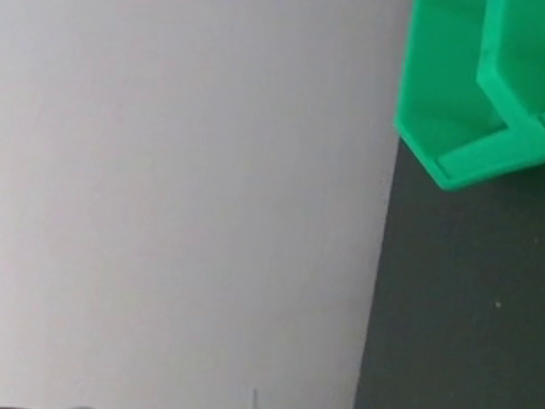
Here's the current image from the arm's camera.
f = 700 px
Range to the spot at (145,190)? Measure in millimeters. Tell me briefly.
Answer: I'd say 703 mm.
Please tell me the depth of the spot at (287,406) as seen from the camera. Measure in millimeters. Tell me briefly.
Answer: 723 mm.
please estimate depth for the spot at (163,204)
Measure in millimeters. Tell me briefly.
Answer: The spot at (163,204) sits about 707 mm away.
How far into the scene is the spot at (183,321), counting from the camera? Measure in millimeters. Tell me briefly.
Answer: 701 mm, roughly.
Tell me how far into the scene the spot at (237,271) sits, measured from the camera. Measure in millimeters. Tell me briefly.
Answer: Depth: 723 mm.
Depth to the spot at (126,261), please. Measure in millimeters. Tell me briefly.
Answer: 690 mm, roughly.
